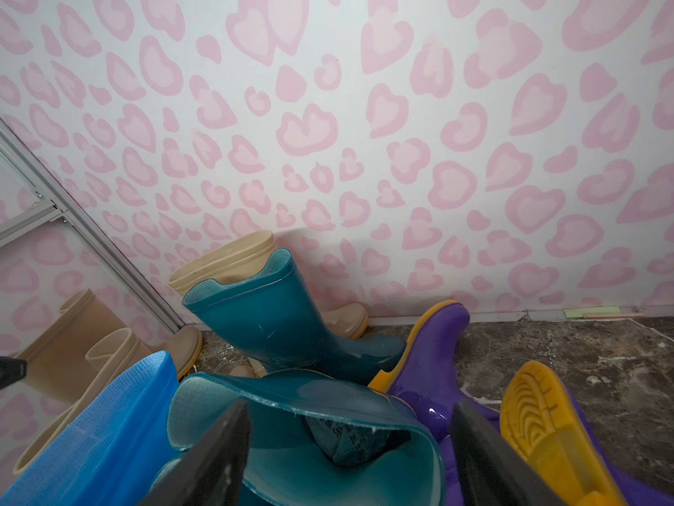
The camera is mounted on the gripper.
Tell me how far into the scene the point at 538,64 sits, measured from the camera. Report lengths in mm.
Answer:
312 millimeters
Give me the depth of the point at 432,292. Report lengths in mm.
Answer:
543 millimeters
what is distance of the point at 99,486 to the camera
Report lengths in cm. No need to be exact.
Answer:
15 centimeters
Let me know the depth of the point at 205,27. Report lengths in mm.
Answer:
390 millimeters
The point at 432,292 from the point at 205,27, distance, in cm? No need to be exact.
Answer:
53 centimeters
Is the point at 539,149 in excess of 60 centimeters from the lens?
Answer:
no
